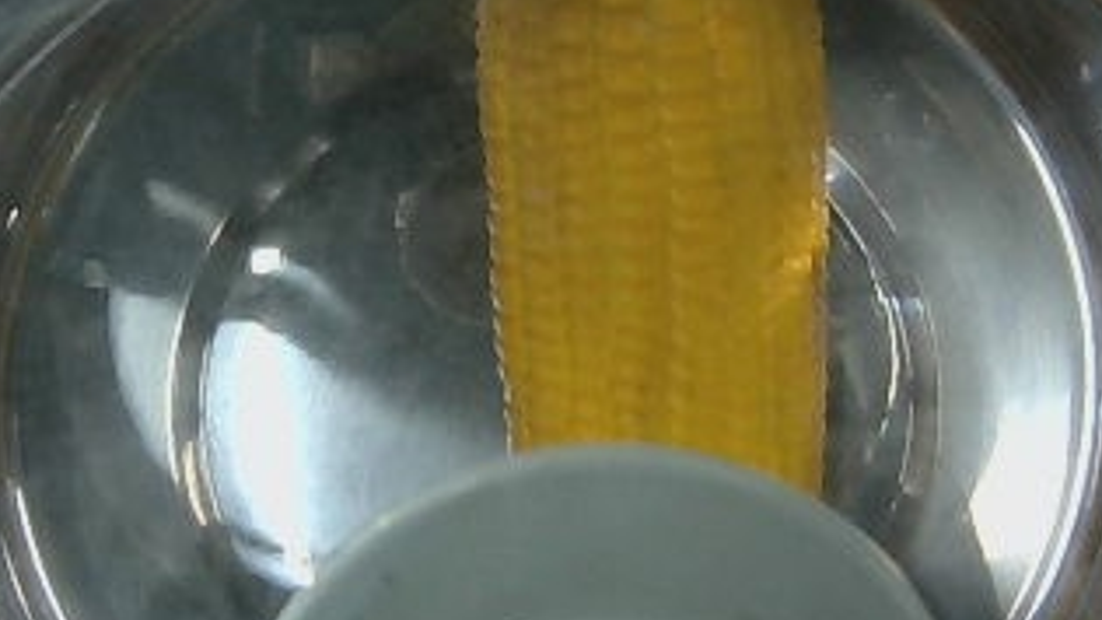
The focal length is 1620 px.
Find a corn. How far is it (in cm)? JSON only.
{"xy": [652, 57], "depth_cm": 21.9}
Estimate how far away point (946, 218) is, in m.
0.28
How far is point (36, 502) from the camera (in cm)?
25.5
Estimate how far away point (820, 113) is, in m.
0.23
